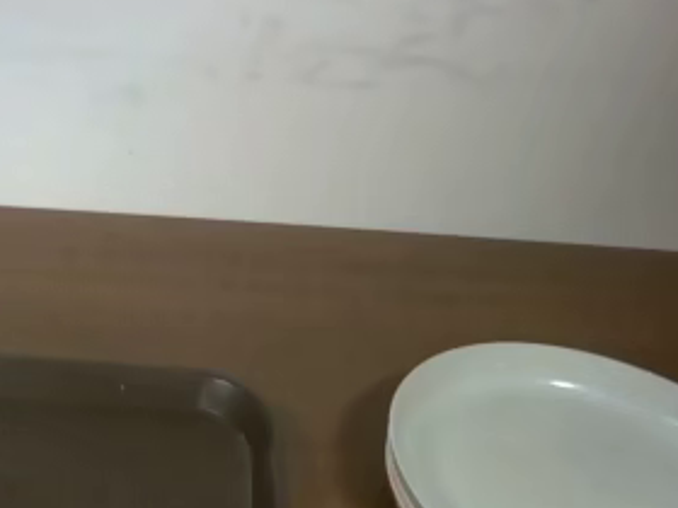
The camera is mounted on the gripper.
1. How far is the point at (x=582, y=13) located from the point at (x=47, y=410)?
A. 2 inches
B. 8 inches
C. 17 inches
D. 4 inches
C
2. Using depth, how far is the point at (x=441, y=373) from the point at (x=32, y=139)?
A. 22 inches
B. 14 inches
B
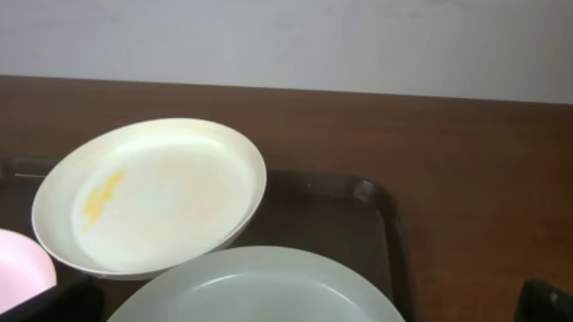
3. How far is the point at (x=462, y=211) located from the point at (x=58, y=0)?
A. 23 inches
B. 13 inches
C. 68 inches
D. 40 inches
A
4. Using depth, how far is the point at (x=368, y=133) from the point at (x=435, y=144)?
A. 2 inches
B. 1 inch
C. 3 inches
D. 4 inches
C
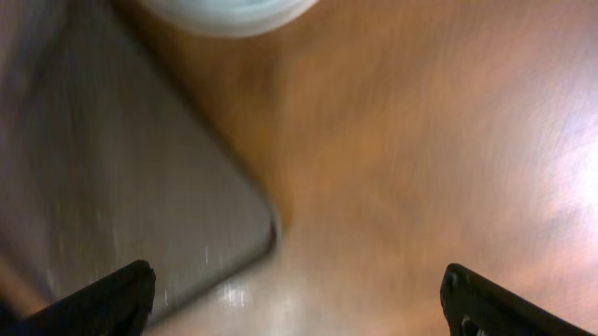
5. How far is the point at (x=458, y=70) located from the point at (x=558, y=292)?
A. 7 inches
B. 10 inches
A
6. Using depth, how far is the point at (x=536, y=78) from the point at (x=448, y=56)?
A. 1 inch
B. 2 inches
B
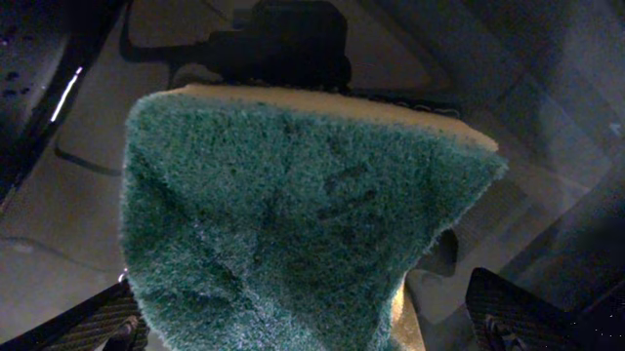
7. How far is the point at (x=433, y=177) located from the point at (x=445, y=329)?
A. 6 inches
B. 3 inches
B
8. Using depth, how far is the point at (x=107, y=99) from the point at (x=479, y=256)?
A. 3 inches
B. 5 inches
B
